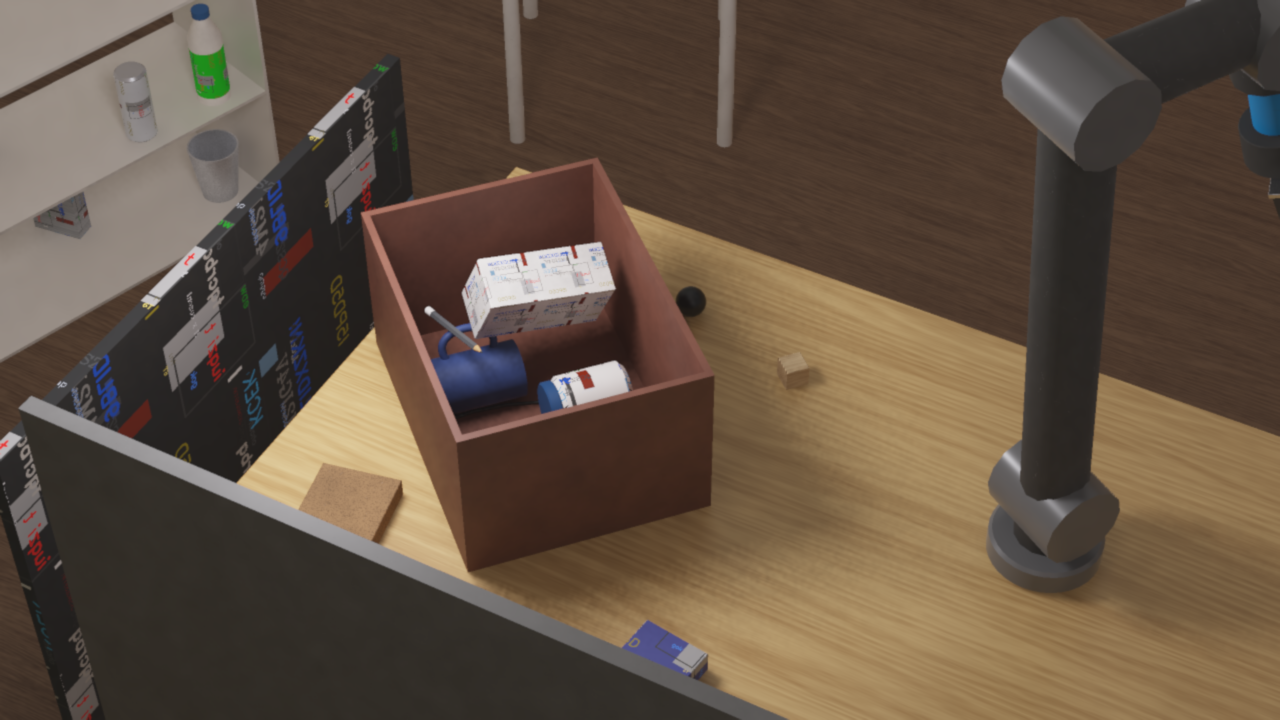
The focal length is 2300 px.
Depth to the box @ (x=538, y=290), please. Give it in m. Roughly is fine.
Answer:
That's 2.7m.
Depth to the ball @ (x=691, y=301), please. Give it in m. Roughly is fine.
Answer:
That's 2.9m.
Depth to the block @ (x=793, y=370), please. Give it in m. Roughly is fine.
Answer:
That's 2.8m.
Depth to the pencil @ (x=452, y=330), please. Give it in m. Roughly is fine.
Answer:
That's 2.8m.
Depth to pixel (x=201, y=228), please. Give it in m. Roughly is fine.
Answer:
That's 4.0m.
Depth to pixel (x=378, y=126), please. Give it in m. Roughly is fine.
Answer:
That's 3.2m.
